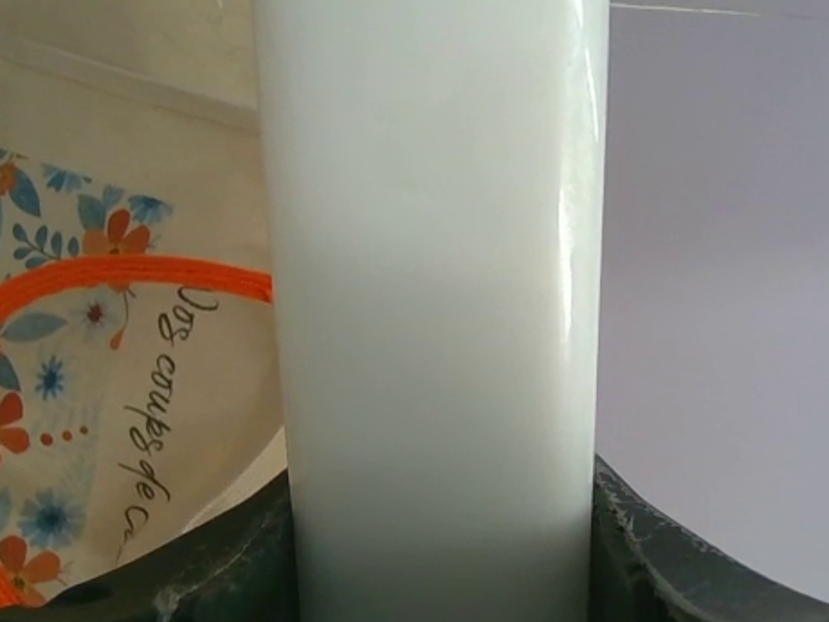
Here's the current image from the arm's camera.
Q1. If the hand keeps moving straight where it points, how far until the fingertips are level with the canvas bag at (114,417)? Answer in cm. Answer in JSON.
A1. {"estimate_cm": 10.9}

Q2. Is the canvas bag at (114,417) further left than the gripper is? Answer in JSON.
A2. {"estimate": true}

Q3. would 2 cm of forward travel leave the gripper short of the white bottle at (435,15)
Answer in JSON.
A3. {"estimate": false}

